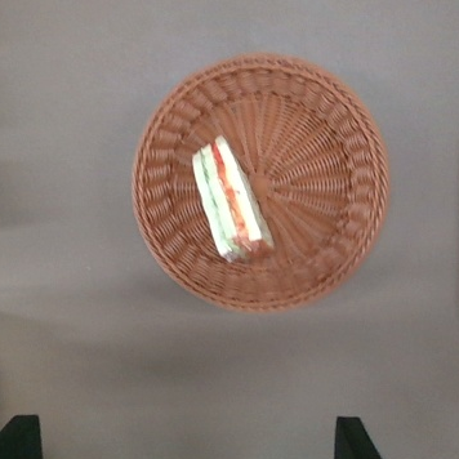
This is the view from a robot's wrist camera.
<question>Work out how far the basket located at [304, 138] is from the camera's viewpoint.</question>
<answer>approximately 60 centimetres</answer>
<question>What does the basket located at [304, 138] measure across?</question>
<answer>approximately 29 centimetres</answer>
